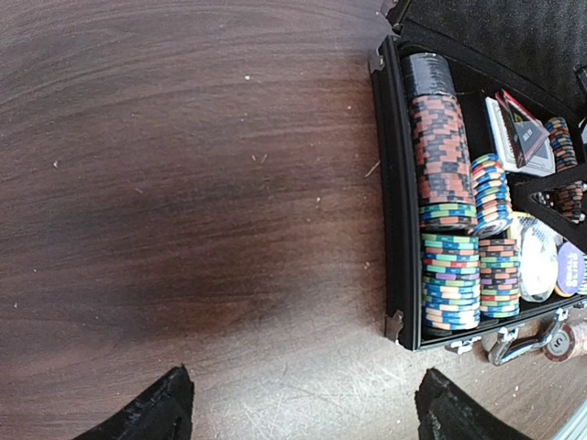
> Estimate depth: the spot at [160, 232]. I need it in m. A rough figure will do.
0.15 m.
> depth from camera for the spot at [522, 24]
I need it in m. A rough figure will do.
0.17 m.
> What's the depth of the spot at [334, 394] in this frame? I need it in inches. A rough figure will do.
7 in.
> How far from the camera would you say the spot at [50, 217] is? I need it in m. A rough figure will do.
0.14 m.
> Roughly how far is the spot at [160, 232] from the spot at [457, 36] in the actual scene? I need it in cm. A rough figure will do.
25 cm.
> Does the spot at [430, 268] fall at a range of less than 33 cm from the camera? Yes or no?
Yes.
